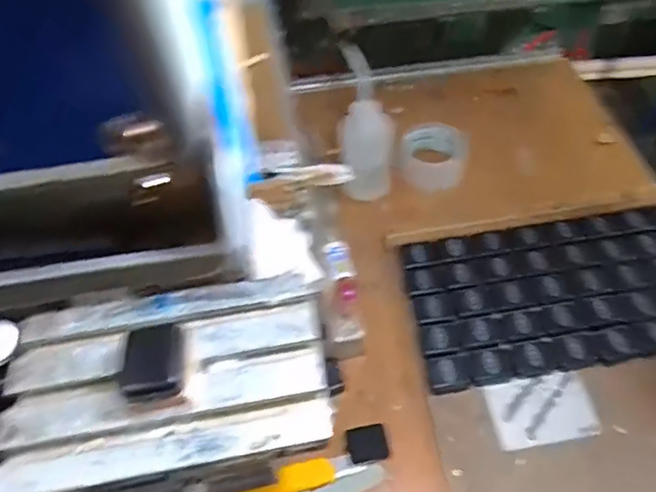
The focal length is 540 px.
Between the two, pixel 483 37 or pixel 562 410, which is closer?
pixel 562 410

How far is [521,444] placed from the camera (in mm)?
506

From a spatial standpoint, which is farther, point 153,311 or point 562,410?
point 562,410

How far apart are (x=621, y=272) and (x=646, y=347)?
0.10 m

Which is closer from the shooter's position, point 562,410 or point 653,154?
point 562,410

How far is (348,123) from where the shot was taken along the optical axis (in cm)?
65.3

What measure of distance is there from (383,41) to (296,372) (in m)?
0.64

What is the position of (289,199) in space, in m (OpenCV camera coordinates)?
(-0.038, -0.047, 0.553)

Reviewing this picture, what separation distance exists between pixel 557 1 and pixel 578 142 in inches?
10.28

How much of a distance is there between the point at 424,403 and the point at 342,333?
11.1 centimetres

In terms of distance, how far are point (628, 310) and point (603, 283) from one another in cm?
4.1

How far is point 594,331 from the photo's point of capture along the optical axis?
0.56 meters

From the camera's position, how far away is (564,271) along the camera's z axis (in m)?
0.61

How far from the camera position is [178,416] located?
33.4 cm

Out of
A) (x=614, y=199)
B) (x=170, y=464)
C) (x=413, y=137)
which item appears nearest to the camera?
(x=170, y=464)

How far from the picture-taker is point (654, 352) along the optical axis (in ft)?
1.76

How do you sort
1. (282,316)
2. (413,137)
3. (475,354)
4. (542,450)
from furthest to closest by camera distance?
(413,137)
(475,354)
(542,450)
(282,316)

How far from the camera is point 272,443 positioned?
0.32 meters

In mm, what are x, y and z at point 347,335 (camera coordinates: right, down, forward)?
(21, 93, 566)

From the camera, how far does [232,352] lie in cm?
36.4

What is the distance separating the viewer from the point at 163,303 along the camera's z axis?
15.03 inches

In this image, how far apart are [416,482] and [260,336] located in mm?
253

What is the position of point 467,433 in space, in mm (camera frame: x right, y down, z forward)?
(135, 181, 517)
